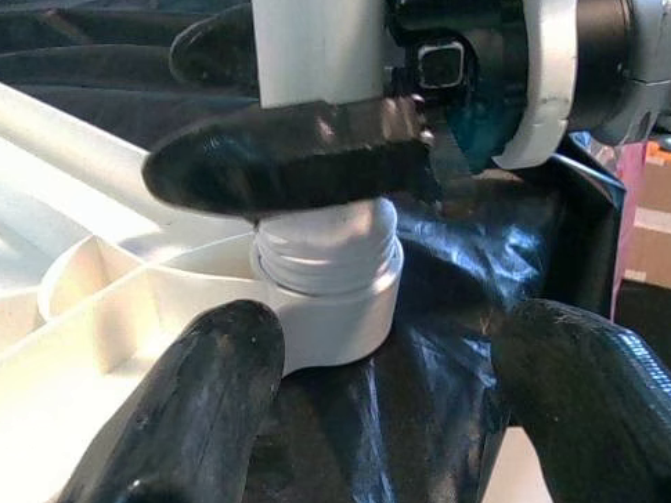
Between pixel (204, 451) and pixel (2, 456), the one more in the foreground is pixel (204, 451).
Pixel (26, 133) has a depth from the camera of 266 mm.
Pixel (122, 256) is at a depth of 176 mm.
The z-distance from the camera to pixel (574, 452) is 75 mm.
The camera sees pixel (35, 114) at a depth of 259 mm.
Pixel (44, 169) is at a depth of 247 mm.
